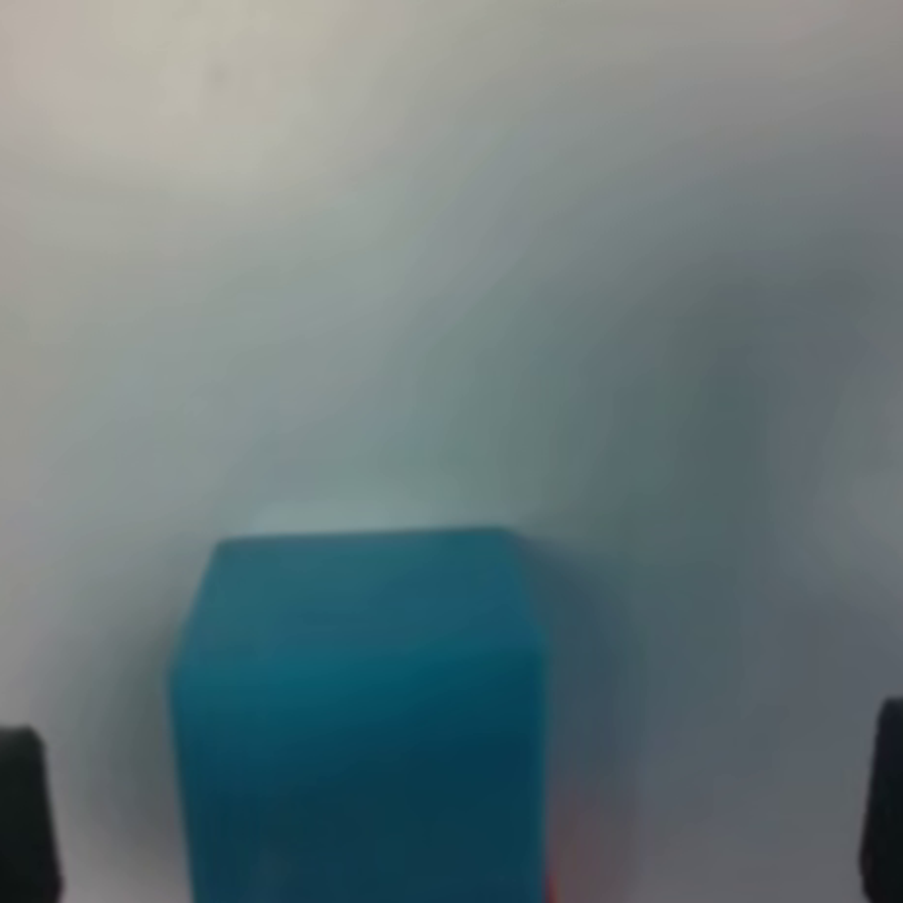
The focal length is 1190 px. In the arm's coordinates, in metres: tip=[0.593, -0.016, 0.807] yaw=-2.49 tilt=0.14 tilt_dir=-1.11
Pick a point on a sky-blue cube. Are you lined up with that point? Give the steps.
Sky-blue cube: pixel (356, 743)
Going straight down, the gripper lands at: (433, 765)
Error right in the picture ≈ -0.007 m
Error up in the picture ≈ 0.002 m
Picture right, in the arm's axes = (cos(yaw), sin(yaw)) = (cos(-2.49), sin(-2.49)) = (-0.795, -0.606)
Picture up, in the arm's axes = (-sin(yaw), cos(yaw)) = (0.606, -0.795)
Move = error right × picture right + error up × picture up = -0.007 × (-0.795, -0.606) + 0.002 × (0.606, -0.795) = (0.007, 0.003) m
Target = tip + move = (0.593, -0.016) + (0.007, 0.003) = (0.600, -0.013) m
Length of the move = √(0.007² + 0.003²) = 0.008 m
Lined up (within 0.02 m)? 0.008 < 0.02, so yes
